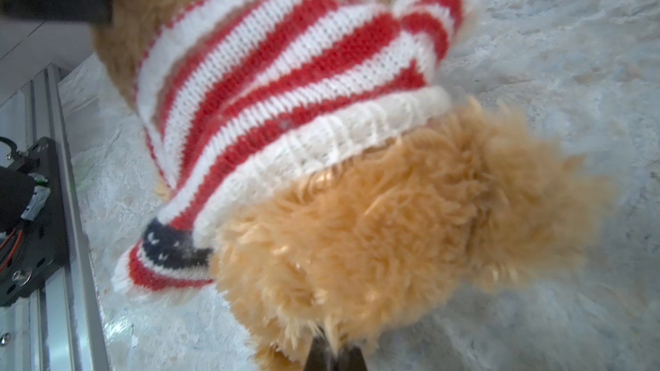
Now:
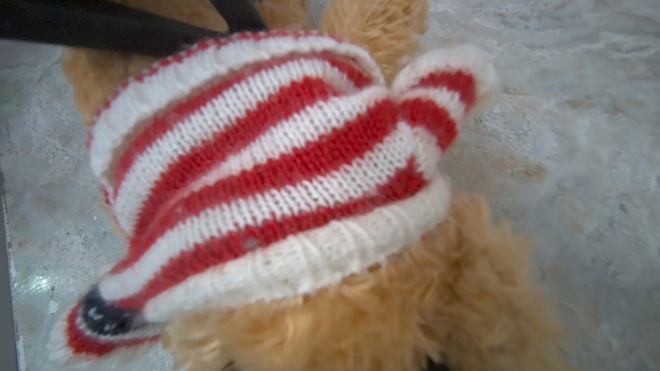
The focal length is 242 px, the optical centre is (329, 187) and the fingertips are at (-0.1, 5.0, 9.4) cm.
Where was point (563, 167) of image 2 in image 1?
[579, 146]
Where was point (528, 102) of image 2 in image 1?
[531, 88]
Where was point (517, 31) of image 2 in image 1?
[509, 21]
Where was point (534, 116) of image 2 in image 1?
[540, 100]
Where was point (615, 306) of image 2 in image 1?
out of view
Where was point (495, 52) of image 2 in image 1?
[490, 46]
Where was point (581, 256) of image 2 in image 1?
[614, 233]
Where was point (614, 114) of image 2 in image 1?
[628, 81]
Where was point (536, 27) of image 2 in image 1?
[529, 13]
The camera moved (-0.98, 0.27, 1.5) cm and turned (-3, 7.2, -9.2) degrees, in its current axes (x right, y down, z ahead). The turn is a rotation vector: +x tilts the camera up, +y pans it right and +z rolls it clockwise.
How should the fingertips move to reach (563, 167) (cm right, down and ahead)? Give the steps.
Same point in image 1: (579, 146)
Lens distortion: small
Without the rotation = (579, 146) rotated by (3, -7.2, 9.2) degrees = (528, 172)
Shift in x = 528 - 563 = -35 px
Pixels from centre = 528 - 329 = 199 px
Depth = (focal length * move right - pixels from centre * move ahead) / shift = (242 * (-0.98) - 199 * 1.5) / (-35) = (-237.16 - 298.5) / (-35) = -535.66 / (-35) = 15.3 cm
Right of the camera = (x - centre x) * depth / focal length = (563 - 329) * 15.3 / 242 = 14.8 cm
Down from the camera = (y - centre y) * depth / focal length = (167 - 187) * 15.3 / 242 = -1.3 cm
Offset = (right, down, depth) - fingertips = (14.8, -1.3, 15.3) - (-0.1, 5.0, 9.4) = (14.9, -6.3, 5.9) cm
Between the fingers? no
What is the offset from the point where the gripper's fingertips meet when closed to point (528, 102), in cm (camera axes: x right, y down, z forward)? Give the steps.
Same point in image 1: (531, 88)
Lens distortion: small
Without the rotation = (531, 88) rotated by (3, -7.2, 9.2) degrees = (500, 112)
Shift in x = 500 - 528 = -28 px
Pixels from centre = 500 - 329 = 171 px
Depth = (focal length * move right - pixels from centre * move ahead) / shift = (242 * (-0.98) - 171 * 1.5) / (-28) = (-237.16 - 256.5) / (-28) = -493.66 / (-28) = 17.6 cm
Right of the camera ≈ 14.6 cm
Down from the camera ≈ -5.8 cm
Offset = (right, down, depth) - fingertips = (14.6, -5.8, 17.6) - (-0.1, 5.0, 9.4) = (14.7, -10.8, 8.2) cm
Between the fingers? no
